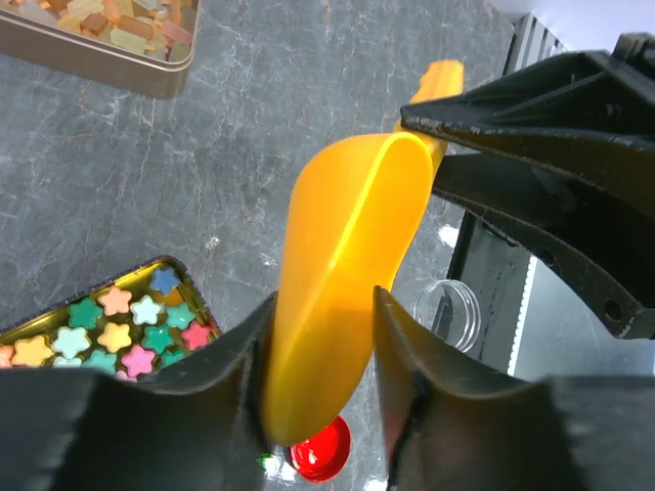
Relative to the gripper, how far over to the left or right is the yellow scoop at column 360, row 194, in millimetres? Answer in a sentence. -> To be in line with the yellow scoop at column 360, row 194, the fingertips should slide 10 millimetres to the right.
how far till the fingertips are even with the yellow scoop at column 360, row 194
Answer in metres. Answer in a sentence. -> Along the tool axis, the yellow scoop at column 360, row 194 sits beyond the tool tip by 0.010 metres.
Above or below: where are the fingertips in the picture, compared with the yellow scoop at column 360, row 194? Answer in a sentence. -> In the picture, the fingertips are below the yellow scoop at column 360, row 194.
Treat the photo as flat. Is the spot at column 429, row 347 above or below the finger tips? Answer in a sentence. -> In the photo, the spot at column 429, row 347 is below the finger tips.
